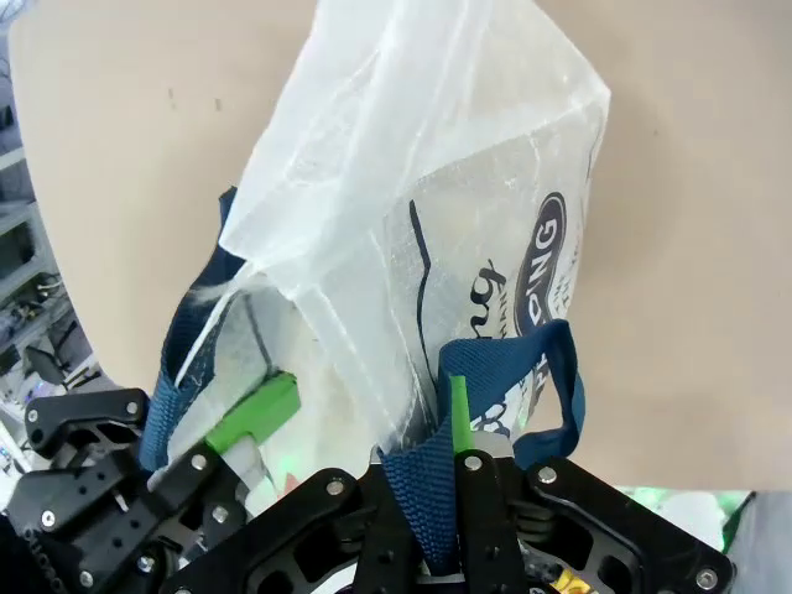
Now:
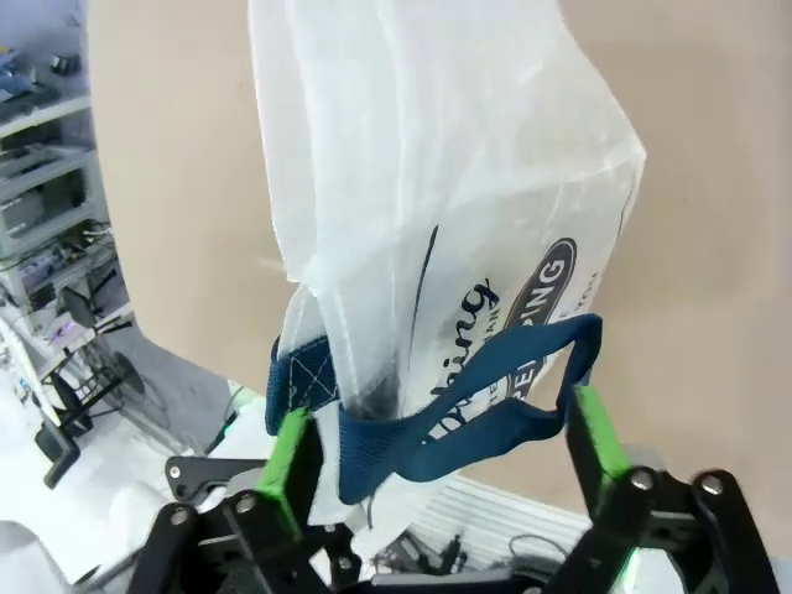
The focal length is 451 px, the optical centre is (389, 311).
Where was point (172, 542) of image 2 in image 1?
on the gripper
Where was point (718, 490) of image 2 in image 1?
on the gripper
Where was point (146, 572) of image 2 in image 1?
on the gripper
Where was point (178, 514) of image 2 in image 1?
on the gripper
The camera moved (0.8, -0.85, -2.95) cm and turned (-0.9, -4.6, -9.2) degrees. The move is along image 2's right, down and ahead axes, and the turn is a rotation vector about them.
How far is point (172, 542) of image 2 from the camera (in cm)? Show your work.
Match in image 1: it moves with the camera, so can't triangulate
Estimated depth ≈ 8.1 cm
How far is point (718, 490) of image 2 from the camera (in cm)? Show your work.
Match in image 1: it moves with the camera, so can't triangulate
Estimated depth ≈ 8.0 cm
